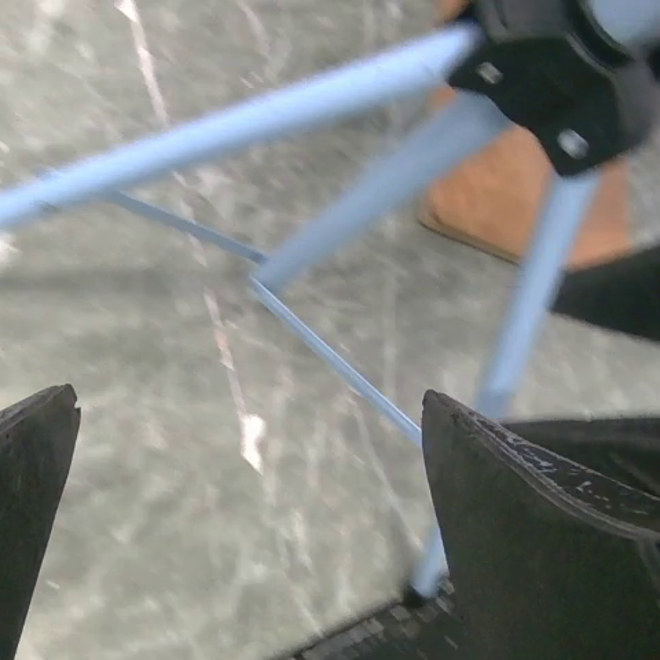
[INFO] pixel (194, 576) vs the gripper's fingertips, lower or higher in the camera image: Lower.
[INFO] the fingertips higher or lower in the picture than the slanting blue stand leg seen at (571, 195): Lower.
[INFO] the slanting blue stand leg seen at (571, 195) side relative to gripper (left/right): Right.
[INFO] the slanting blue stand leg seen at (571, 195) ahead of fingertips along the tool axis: 0.062 meters.
